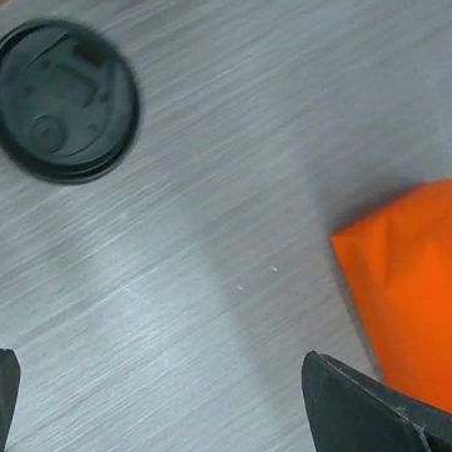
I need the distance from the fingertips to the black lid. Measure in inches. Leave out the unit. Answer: 7.0
